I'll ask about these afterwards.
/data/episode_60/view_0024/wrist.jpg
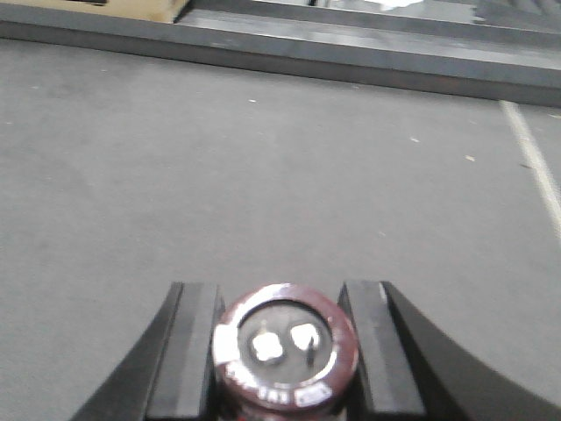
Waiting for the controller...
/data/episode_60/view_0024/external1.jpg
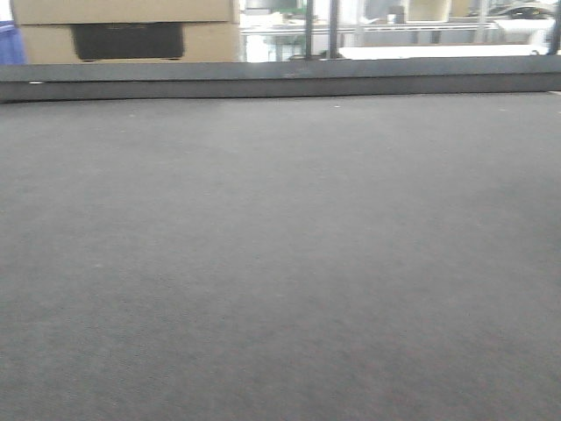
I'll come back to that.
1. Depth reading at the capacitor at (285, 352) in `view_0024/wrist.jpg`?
8.8 centimeters
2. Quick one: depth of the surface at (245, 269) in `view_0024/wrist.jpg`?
53.1 centimeters
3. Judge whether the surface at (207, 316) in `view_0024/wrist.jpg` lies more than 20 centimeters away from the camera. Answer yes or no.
no
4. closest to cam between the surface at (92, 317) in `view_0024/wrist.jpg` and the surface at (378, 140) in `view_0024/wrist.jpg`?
the surface at (92, 317) in `view_0024/wrist.jpg`
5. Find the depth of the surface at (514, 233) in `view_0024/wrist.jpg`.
61.2 centimeters
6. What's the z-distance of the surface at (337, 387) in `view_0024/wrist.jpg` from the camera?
8.2 centimeters
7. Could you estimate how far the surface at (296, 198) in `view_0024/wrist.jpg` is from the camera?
62.7 centimeters
